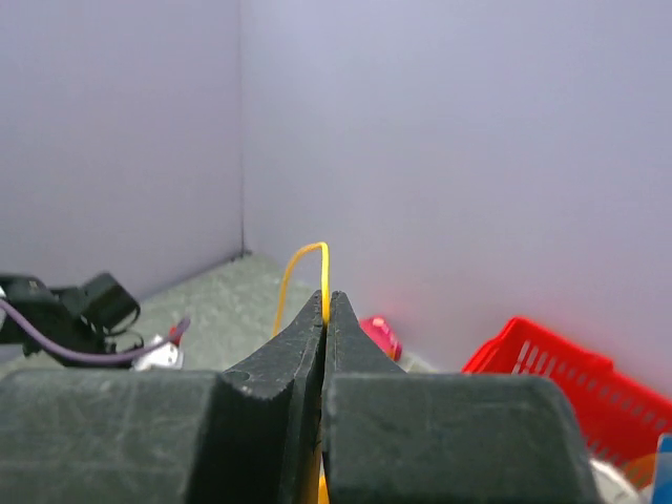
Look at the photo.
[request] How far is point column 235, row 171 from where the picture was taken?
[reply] Around 103.7 centimetres.
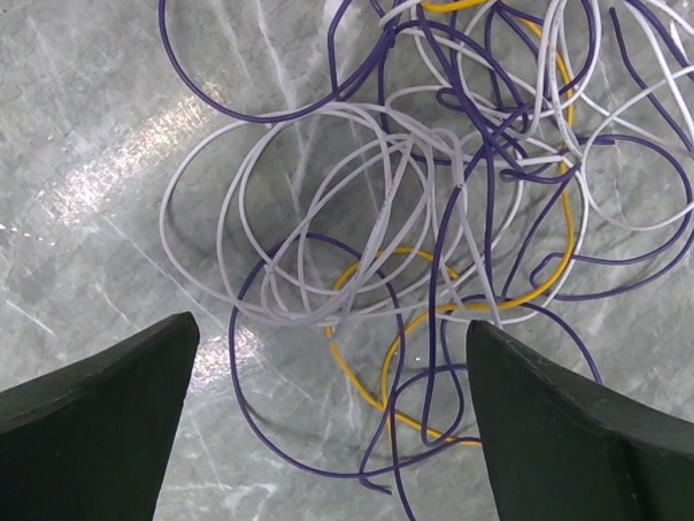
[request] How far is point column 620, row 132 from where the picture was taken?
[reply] Around 21.5 centimetres.
